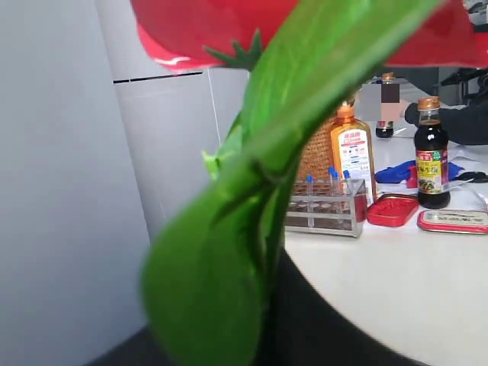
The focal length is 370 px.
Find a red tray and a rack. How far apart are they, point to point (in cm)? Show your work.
Red tray: pixel (393, 210), depth ≈ 81.2 cm
Rack: pixel (323, 207), depth ≈ 78.2 cm
Offset across the image ≈ 15.5 cm
Depth offset = 81.2 − 78.2 = 3.0 cm
Straight-line distance = √(offset across the image² + depth offset²) = √(15.5² + 3.0²) = 15.8 cm
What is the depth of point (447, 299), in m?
0.540
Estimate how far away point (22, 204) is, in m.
0.747
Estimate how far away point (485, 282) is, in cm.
56.0
